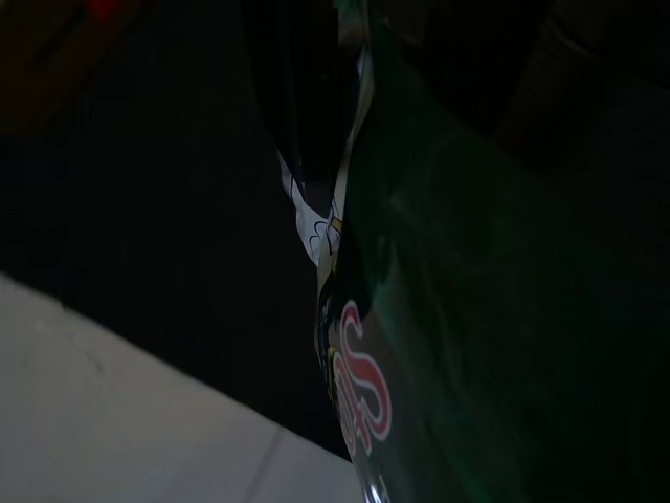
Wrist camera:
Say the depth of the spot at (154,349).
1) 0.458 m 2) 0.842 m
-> 1) 0.458 m
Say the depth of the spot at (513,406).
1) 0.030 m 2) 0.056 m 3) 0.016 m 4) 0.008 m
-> 2) 0.056 m
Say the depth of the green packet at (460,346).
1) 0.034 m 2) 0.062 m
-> 2) 0.062 m
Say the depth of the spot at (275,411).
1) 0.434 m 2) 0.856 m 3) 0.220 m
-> 1) 0.434 m
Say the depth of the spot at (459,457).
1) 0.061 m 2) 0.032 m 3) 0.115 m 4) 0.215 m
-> 1) 0.061 m
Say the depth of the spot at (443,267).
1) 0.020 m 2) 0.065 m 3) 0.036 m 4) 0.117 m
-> 2) 0.065 m
